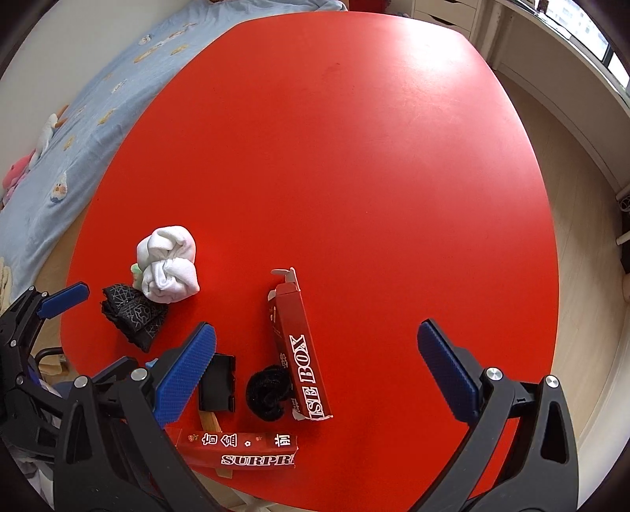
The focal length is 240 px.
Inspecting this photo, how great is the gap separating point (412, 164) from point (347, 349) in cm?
14.6

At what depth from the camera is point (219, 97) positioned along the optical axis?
0.760 feet

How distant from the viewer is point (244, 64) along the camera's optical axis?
255 millimetres

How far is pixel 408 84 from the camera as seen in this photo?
0.678 ft

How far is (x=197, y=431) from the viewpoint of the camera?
0.116m

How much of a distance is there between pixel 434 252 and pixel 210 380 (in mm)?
169

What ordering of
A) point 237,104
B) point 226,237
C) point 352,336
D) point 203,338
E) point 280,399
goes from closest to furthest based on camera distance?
point 203,338
point 280,399
point 352,336
point 226,237
point 237,104

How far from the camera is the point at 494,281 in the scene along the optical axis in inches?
5.45

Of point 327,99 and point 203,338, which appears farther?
point 327,99

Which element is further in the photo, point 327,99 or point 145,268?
point 327,99

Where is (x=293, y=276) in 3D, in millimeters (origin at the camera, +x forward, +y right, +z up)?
(142, -13, -13)

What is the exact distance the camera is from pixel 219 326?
0.152 metres

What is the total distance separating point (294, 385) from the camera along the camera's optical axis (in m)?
0.121

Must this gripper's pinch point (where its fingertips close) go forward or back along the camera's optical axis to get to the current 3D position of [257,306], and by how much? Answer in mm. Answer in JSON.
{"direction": "forward", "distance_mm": 24}

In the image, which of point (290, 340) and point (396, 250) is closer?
point (290, 340)

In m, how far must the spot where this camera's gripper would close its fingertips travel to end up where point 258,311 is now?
0.044

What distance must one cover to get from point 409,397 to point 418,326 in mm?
47

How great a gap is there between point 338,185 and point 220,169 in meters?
0.104

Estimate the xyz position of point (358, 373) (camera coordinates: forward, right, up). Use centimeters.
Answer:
(13.4, 2.7, -7.2)

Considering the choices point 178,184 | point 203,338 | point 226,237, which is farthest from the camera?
point 178,184

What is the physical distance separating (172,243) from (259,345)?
0.282 ft

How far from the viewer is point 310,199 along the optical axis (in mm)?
172

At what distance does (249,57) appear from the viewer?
26.2cm

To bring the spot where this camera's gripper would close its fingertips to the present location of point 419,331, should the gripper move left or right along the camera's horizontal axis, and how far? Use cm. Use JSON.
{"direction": "right", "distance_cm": 5.0}

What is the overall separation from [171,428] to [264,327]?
0.117 metres

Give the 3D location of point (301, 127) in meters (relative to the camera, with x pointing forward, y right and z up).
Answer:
(0.196, -0.012, 0.114)

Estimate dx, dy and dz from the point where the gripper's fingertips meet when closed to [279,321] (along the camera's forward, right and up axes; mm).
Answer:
(3, -21, -1)
